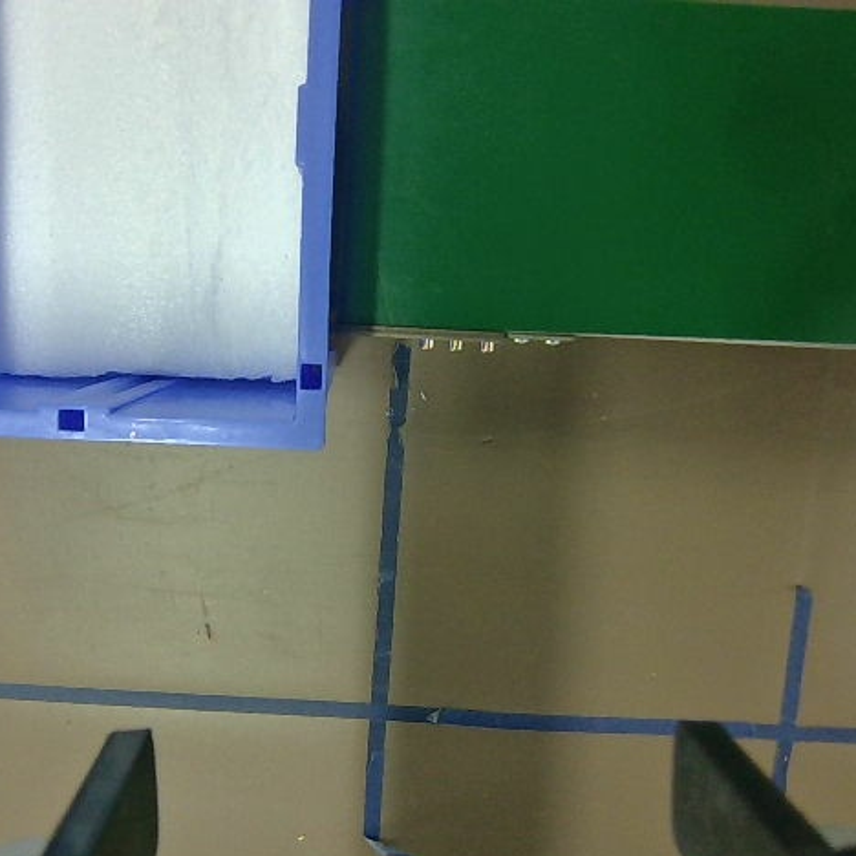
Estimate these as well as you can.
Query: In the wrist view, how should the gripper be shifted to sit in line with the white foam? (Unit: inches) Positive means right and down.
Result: [-4.5, -7.4]
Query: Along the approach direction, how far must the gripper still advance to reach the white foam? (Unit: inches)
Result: 11.1
